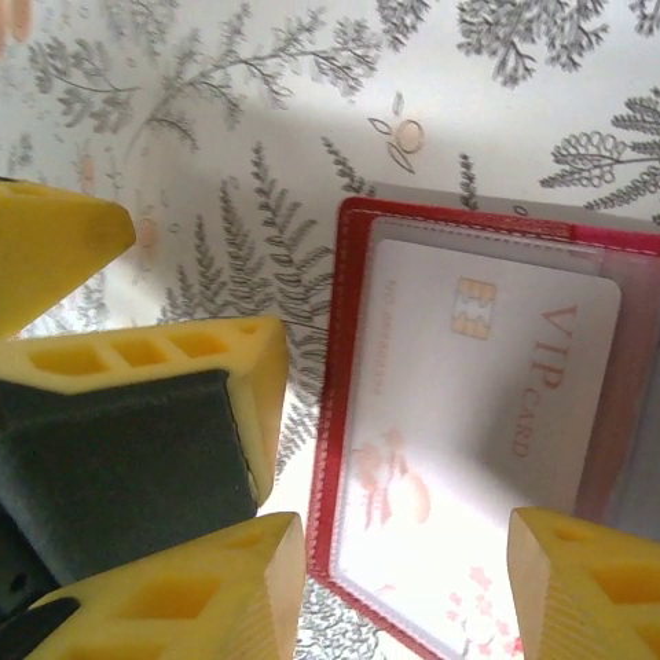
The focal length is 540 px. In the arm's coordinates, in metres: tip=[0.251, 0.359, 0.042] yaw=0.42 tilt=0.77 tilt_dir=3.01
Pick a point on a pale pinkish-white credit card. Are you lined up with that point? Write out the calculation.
Pale pinkish-white credit card: at (480, 367)
Spot straight below the gripper: (493, 485)
Gap right in the image ≈ -0.003 m
Gap up in the image ≈ 0.025 m
Image right, in the arm's axes = (cos(yaw), sin(yaw)) = (cos(0.42), sin(0.42)) = (0.913, 0.408)
Image up, in the arm's axes = (-sin(yaw), cos(yaw)) = (-0.408, 0.913)
Move = gap right × image right + gap up × image up = -0.003 × (0.913, 0.408) + 0.025 × (-0.408, 0.913) = (-0.013, 0.022) m
Target = tip + move = (0.251, 0.359) + (-0.013, 0.022) = (0.238, 0.381) m
Distance to move = √((-0.013)² + 0.022²) = 0.026 m
Lined up (within 0.02 m)? 0.026 ≥ 0.02, so no
